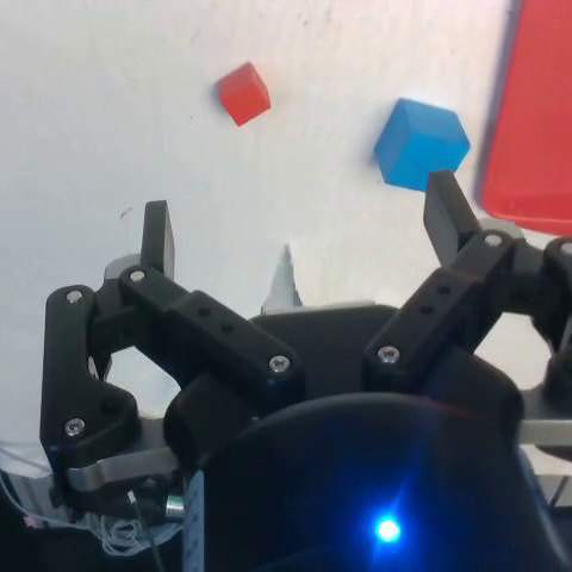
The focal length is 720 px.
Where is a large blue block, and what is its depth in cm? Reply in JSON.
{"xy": [421, 143], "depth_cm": 54.5}
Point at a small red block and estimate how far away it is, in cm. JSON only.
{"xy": [243, 91], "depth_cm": 54.1}
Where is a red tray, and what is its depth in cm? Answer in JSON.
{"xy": [534, 118], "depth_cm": 58.5}
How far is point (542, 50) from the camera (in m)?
0.54
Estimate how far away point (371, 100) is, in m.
0.58
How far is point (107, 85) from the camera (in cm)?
57.1
